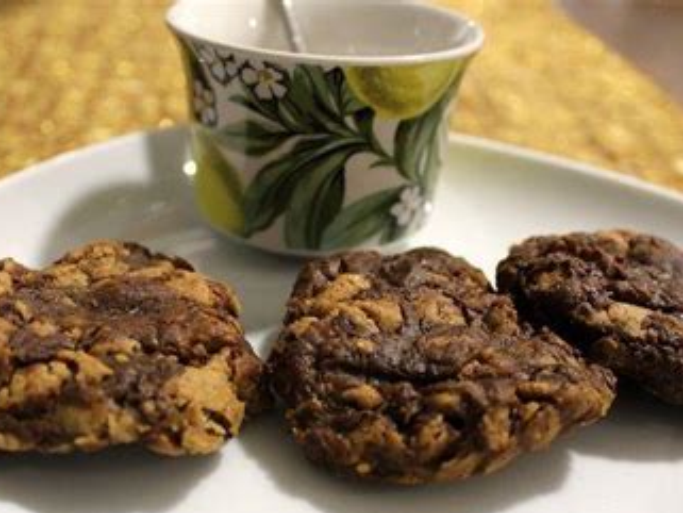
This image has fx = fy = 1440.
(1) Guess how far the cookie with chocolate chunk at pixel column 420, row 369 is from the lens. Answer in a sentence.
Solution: Its depth is about 28.9 cm.
